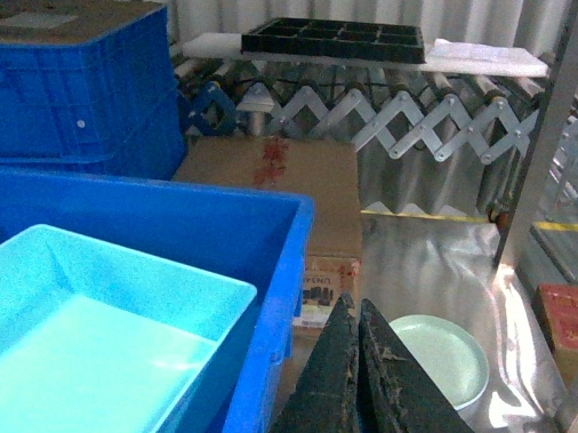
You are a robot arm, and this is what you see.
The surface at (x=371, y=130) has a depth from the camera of one thousand eighty-eight millimetres.
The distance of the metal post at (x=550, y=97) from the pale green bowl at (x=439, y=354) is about four hundred ninety-two millimetres.
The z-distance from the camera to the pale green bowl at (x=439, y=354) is seven hundred eighty-eight millimetres.
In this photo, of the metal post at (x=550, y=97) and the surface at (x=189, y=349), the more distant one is the metal post at (x=550, y=97).
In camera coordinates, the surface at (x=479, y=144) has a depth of one thousand sixty-five millimetres.
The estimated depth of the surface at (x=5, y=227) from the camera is six hundred thirty-one millimetres.
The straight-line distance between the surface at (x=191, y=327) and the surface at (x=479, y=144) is eight hundred twenty millimetres.
